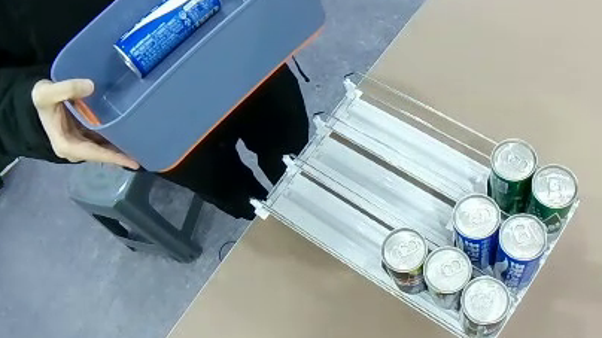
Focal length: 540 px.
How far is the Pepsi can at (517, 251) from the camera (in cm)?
56.3
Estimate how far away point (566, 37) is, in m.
0.766
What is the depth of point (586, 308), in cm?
63.3
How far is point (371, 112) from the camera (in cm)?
78.5
